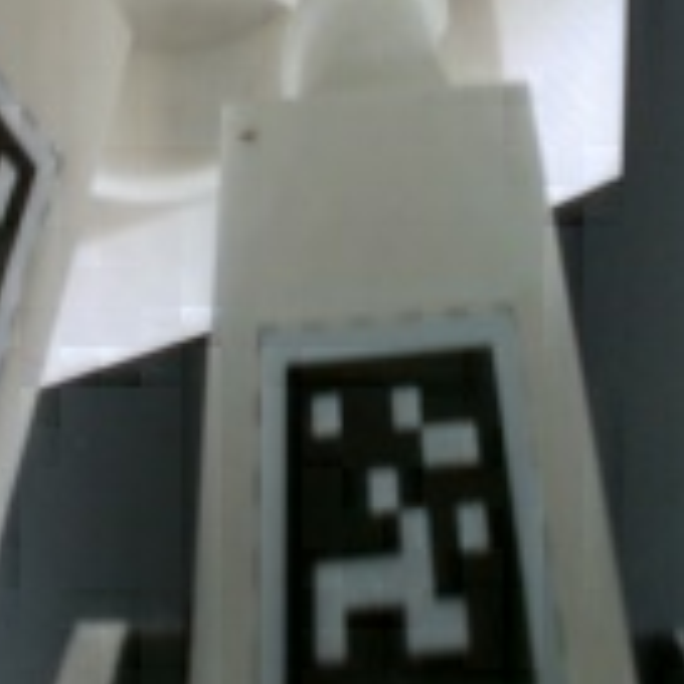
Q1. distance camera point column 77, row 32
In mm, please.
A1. 118mm.

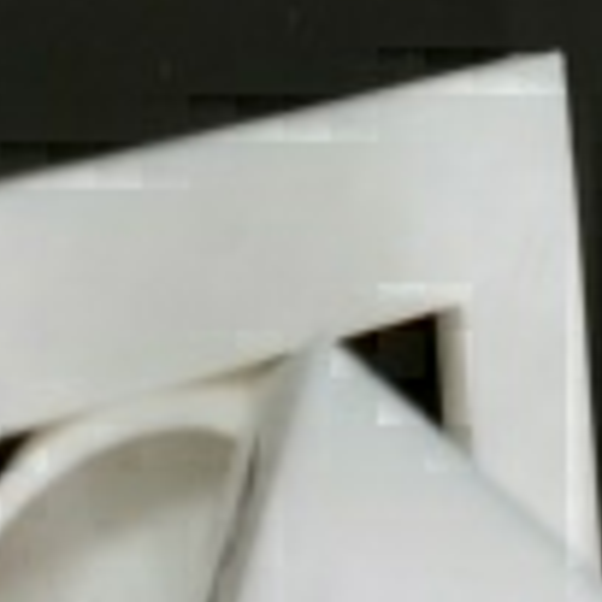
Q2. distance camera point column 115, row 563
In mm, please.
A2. 170mm.

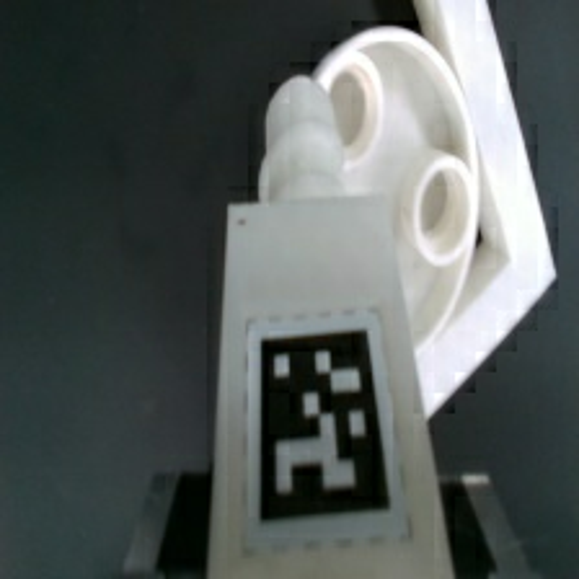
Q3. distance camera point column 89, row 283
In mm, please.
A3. 231mm.

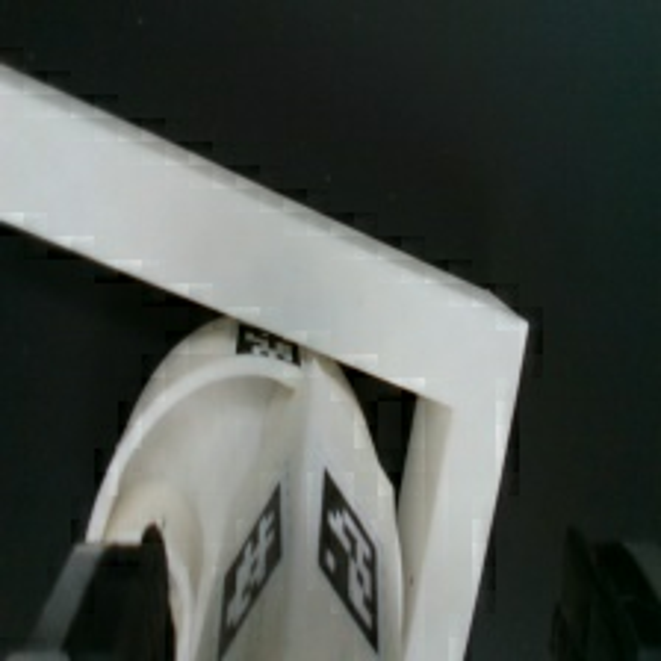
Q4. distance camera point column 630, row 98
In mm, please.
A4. 169mm.

